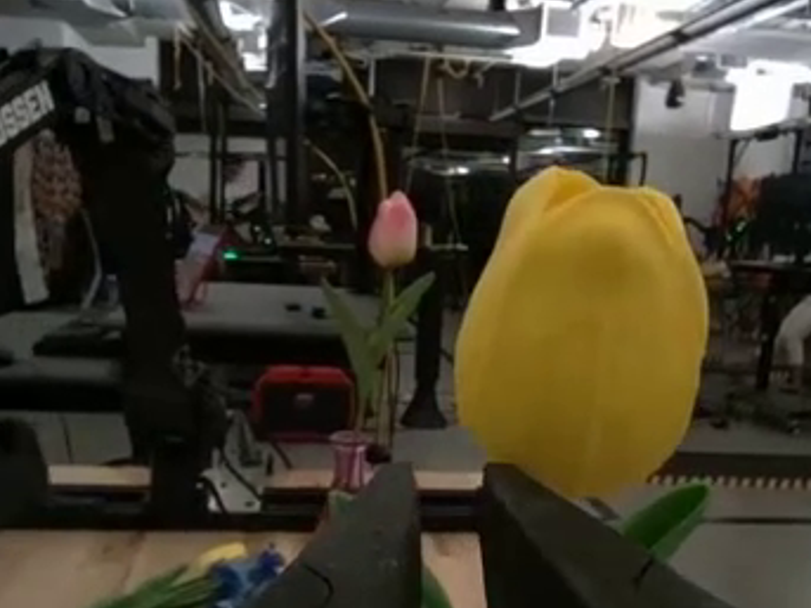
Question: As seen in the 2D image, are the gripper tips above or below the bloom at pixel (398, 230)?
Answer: Below

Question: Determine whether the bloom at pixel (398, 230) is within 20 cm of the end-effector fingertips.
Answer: No

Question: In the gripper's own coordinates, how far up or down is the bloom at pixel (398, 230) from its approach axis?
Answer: 4.0 cm down

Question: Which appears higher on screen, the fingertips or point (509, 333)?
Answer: Point (509, 333)

